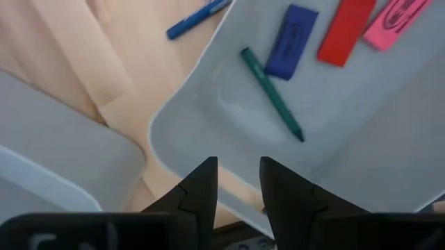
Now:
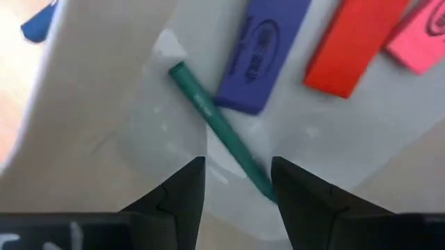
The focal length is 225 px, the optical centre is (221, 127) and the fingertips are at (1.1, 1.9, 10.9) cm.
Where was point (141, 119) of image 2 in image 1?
[222, 83]
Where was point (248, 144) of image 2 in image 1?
[284, 98]
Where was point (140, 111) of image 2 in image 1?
[222, 78]
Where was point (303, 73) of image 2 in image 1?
[316, 51]
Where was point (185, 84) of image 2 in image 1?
[249, 59]
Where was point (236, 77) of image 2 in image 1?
[277, 55]
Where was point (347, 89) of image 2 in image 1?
[342, 61]
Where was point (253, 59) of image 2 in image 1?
[287, 45]
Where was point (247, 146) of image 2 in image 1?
[283, 99]
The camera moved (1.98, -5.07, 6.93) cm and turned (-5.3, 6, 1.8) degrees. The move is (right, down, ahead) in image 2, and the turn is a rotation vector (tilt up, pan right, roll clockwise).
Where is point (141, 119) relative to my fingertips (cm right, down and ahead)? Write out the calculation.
Same point in image 1: (222, 83)
Lens distortion: small
Corrected for the turn = (222, 83) rotated by (5.3, -6, -1.8) degrees = (196, 61)
Disparity in y = 61 - 119 = -58 px
Pixels from centre = 61 - 127 = -66 px
Depth = (focal length · move down - pixels from centre · move ahead) / disparity = (225 · (-5.07) - (-66) · 6.93) / (-58) = (-1140.75 - (-457.38)) / (-58) = -683.37 / (-58) = 11.8 cm
Right of the camera = (x - centre x) · depth / focal length = (141 - 221) · 11.8 / 225 = -4.2 cm
Down from the camera = (y - centre y) · depth / focal length = (119 - 127) · 11.8 / 225 = -0.4 cm
From the fingertips = (right, down, depth) - fingertips = (-4.2, -0.4, 11.8) - (1.1, 1.9, 10.9) = (-5.3, -2.3, 0.9) cm
Between the fingers? no
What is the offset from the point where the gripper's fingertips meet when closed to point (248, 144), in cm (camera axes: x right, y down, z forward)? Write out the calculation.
Same point in image 1: (284, 98)
Lens distortion: small
Corrected for the turn = (284, 98) rotated by (5.3, -6, -1.8) degrees = (259, 76)
Disparity in y = 76 - 144 = -68 px
Pixels from centre = 76 - 127 = -51 px
Depth = (focal length · move down - pixels from centre · move ahead) / disparity = (225 · (-5.07) - (-51) · 6.93) / (-68) = (-1140.75 - (-353.43)) / (-68) = -787.32 / (-68) = 11.6 cm
Right of the camera = (x - centre x) · depth / focal length = (248 - 221) · 11.6 / 225 = 1.4 cm
Down from the camera = (y - centre y) · depth / focal length = (144 - 127) · 11.6 / 225 = 0.9 cm
From the fingertips = (right, down, depth) - fingertips = (1.4, 0.9, 11.6) - (1.1, 1.9, 10.9) = (0.3, -1.0, 0.7) cm
Between the fingers? maybe
